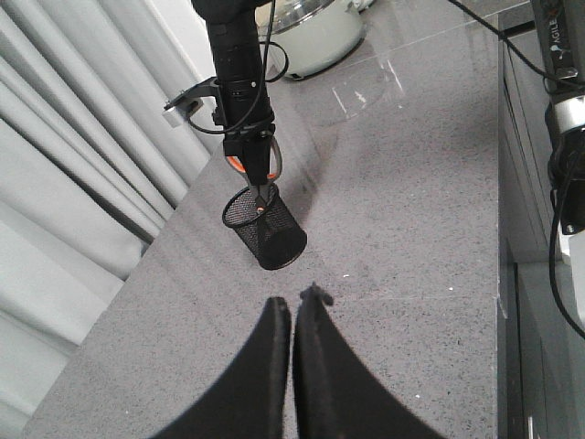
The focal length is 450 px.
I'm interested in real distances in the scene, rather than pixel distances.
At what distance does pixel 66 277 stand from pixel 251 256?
0.969 feet

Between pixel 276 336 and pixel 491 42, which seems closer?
pixel 276 336

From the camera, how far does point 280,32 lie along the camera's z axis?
105.8 cm

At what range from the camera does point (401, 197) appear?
2.046 ft

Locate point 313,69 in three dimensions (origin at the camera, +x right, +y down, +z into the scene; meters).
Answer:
(0.051, -0.324, 1.107)

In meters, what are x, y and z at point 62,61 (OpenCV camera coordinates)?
(-0.401, -0.243, 0.791)

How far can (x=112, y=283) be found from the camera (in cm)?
79.1

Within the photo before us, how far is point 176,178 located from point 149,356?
44.7 cm

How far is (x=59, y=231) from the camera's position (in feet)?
2.485

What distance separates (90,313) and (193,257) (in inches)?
7.32

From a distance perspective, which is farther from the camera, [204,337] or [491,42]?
[491,42]

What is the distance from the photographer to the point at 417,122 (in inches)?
29.26

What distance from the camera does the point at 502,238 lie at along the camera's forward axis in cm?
50.2

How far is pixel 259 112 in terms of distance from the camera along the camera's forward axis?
1.725 ft

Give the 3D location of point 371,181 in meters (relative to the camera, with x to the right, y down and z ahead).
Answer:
(0.119, -0.030, 0.684)

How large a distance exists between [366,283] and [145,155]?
0.582 meters

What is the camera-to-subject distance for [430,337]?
0.445 meters

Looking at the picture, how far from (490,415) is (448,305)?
0.116 m

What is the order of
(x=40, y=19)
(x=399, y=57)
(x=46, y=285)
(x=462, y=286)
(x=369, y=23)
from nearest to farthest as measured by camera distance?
(x=462, y=286) → (x=46, y=285) → (x=40, y=19) → (x=399, y=57) → (x=369, y=23)

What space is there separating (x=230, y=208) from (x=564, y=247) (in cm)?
40.9

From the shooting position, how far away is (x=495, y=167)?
0.577 metres

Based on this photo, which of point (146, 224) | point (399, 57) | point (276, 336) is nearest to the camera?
point (276, 336)
